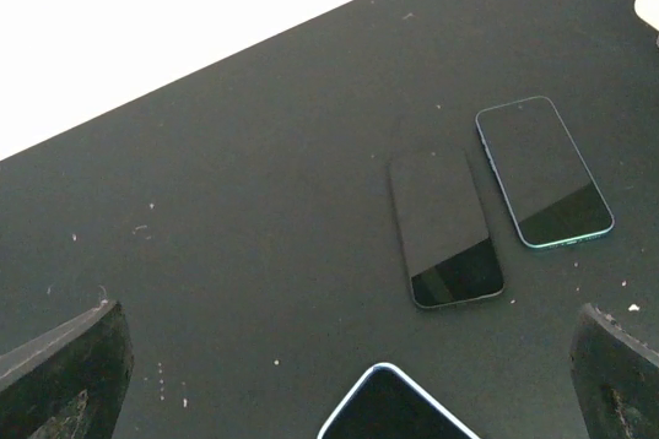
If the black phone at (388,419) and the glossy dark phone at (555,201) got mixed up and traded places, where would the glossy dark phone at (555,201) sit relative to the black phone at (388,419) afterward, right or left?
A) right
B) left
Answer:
B
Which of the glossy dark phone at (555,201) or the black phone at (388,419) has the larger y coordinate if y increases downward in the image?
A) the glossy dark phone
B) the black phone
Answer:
B
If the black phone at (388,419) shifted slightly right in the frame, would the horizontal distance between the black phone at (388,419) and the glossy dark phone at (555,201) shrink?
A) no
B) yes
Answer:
B
